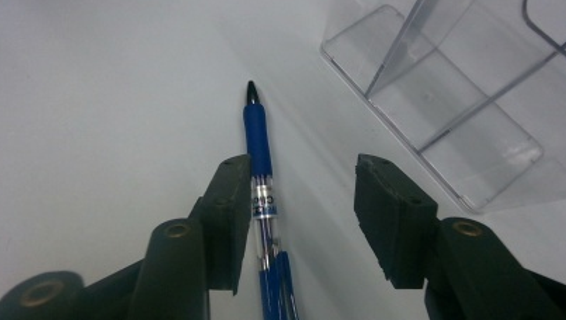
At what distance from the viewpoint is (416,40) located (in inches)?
7.23

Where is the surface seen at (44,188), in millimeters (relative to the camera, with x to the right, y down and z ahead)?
(-122, 15, 152)

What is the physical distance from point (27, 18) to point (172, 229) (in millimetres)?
200

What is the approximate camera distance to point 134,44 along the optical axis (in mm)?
179

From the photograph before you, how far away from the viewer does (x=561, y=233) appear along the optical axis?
5.98 inches

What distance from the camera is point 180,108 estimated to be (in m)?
0.17

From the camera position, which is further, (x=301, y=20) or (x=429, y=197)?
(x=301, y=20)

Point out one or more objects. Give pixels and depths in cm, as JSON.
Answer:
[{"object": "pen", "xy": [261, 183], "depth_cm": 15.3}]

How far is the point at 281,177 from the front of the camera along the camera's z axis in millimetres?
157

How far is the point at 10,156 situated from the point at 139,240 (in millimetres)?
85

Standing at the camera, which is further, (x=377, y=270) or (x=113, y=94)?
(x=113, y=94)

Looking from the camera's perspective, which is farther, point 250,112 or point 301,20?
point 301,20

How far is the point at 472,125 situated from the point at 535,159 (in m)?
0.04

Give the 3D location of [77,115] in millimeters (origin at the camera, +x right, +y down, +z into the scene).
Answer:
(-113, -24, 165)

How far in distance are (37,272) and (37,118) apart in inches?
3.21

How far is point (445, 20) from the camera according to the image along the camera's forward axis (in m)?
0.19

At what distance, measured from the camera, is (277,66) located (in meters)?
0.18

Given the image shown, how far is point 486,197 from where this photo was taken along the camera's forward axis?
0.16 m
